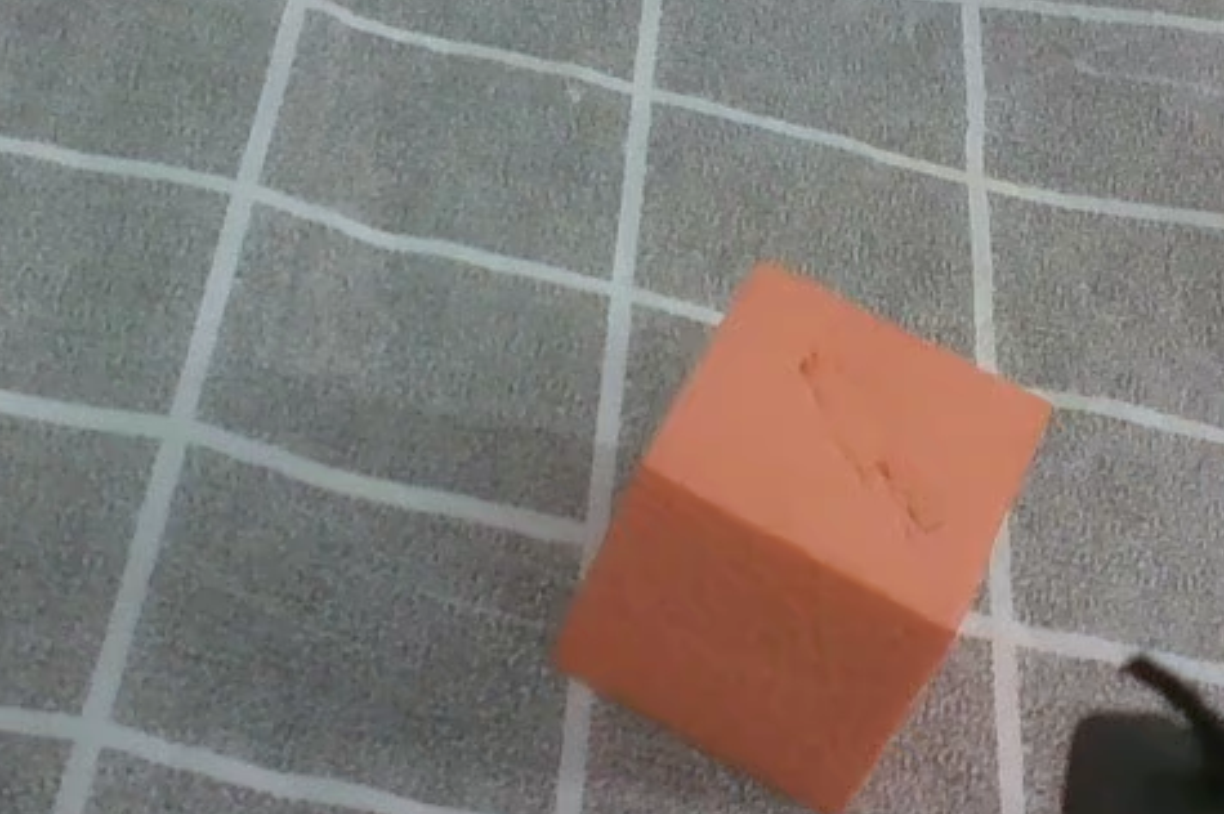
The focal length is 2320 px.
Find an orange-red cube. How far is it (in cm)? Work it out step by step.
Position in the image: (784, 575)
Opposite edges: (695, 745), (909, 336)
Apparent size = √((909 - 695)² + (745 - 336)²) = 462 px
Real size ≈ 4.8 cm
Distance from the camera = focal length × real size / apparent size = 2320 × 4.8 / 462 = 24.1 cm
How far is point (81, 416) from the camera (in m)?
0.252
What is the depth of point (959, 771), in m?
0.249
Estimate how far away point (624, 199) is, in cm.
29.8
